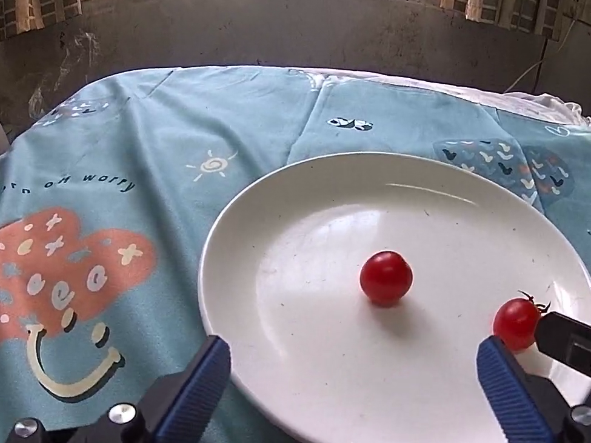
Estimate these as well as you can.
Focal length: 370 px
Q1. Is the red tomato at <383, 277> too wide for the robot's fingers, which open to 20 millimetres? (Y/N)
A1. Y

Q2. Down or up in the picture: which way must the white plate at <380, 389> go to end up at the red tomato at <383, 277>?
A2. up

